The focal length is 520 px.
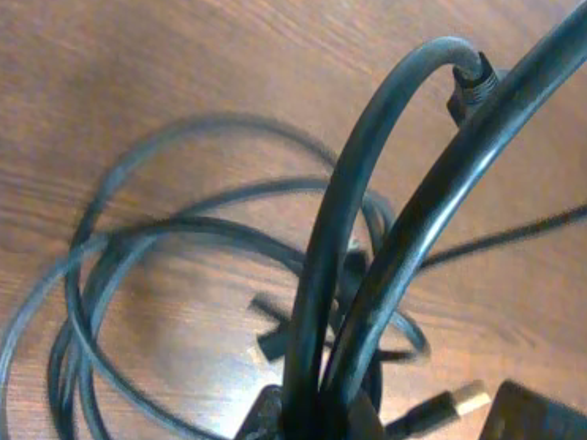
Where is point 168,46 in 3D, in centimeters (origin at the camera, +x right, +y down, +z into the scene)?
(-7.2, -10.0, 30.3)

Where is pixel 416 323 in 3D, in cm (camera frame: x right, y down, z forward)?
(10.3, 8.7, 42.2)

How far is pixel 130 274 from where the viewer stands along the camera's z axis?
0.290 meters

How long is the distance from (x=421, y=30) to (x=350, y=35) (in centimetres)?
8.2

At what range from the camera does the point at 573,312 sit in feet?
1.912

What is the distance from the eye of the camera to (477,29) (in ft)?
1.551

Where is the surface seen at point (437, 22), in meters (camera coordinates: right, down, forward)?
(0.124, -0.170, 0.440)

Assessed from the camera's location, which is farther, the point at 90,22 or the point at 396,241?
the point at 90,22

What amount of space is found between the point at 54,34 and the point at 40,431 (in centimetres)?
20.2

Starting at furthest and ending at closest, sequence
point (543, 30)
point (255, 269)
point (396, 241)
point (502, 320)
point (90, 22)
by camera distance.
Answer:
point (543, 30)
point (502, 320)
point (255, 269)
point (90, 22)
point (396, 241)

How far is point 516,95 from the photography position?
0.250ft

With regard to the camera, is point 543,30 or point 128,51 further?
point 543,30

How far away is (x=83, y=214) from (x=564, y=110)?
525 mm

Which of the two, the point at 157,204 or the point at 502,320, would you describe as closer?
the point at 157,204

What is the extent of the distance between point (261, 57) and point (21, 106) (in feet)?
0.481

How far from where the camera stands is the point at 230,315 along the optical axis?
32.5 cm

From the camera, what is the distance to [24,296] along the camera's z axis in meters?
0.260

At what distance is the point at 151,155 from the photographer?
297 millimetres

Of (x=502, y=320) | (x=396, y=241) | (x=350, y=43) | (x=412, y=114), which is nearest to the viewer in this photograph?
(x=396, y=241)

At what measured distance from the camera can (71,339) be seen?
0.272 m

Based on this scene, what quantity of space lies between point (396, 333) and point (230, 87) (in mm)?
229

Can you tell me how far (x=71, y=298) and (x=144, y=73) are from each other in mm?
129

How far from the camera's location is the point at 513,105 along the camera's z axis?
0.076 metres
